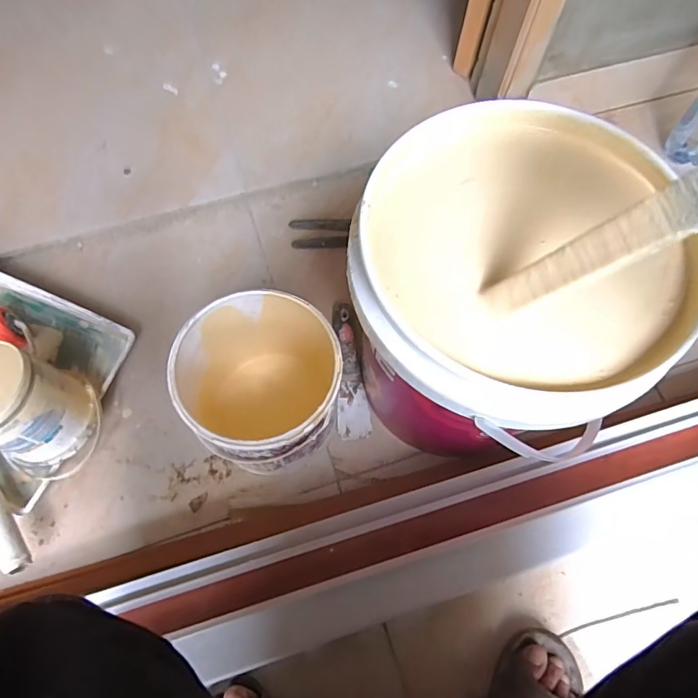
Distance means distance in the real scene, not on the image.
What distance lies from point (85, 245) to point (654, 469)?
86.8 centimetres

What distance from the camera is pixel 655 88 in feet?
2.99

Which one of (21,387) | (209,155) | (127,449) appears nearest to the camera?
(21,387)

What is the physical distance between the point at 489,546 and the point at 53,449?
532 millimetres

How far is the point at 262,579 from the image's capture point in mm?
529

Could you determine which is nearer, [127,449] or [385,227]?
[385,227]

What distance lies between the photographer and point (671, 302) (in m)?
0.40

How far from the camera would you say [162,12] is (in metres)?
0.99

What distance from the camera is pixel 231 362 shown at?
66.8cm

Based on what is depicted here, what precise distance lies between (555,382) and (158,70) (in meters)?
0.92

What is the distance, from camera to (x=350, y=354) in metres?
0.68

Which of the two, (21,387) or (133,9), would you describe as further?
(133,9)

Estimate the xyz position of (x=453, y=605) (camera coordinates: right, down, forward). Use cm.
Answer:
(13.0, 32.1, 57.5)

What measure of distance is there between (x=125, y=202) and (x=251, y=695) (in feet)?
2.39

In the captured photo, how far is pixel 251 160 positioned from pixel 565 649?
2.784 ft

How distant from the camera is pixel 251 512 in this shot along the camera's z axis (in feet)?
2.01

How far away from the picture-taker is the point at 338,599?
20.58 inches

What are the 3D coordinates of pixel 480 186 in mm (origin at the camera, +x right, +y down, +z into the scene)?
(118, -145, 436)

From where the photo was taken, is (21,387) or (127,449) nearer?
(21,387)

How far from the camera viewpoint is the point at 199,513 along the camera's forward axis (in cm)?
61.0

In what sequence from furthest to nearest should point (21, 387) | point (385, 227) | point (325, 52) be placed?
point (325, 52), point (21, 387), point (385, 227)

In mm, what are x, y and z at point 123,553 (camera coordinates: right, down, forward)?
(-285, 259, 587)

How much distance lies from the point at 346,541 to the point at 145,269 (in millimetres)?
518
